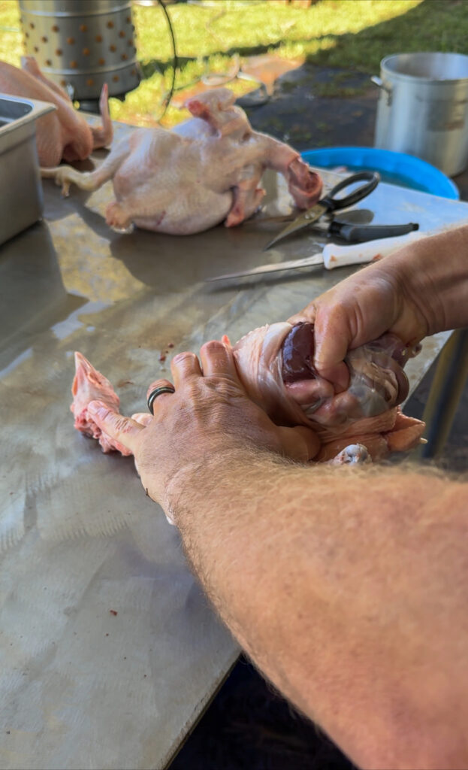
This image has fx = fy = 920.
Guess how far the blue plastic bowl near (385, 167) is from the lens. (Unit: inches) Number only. 60.4
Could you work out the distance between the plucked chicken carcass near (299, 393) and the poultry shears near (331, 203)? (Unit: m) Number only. 0.422
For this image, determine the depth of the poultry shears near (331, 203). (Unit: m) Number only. 1.228
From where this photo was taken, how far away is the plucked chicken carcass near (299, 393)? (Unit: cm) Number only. 89.5
